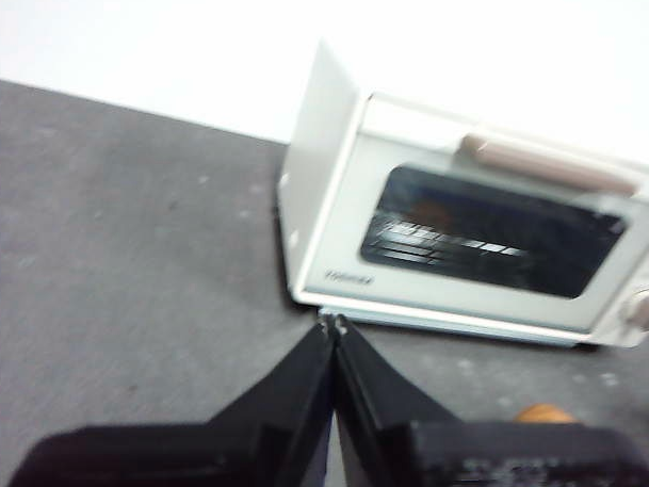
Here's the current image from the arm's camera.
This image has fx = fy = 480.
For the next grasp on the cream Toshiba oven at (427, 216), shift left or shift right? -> Right.
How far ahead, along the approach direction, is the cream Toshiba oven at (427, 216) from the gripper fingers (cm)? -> Approx. 25.2 cm.
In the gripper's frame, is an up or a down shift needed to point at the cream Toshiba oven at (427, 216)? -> Down.
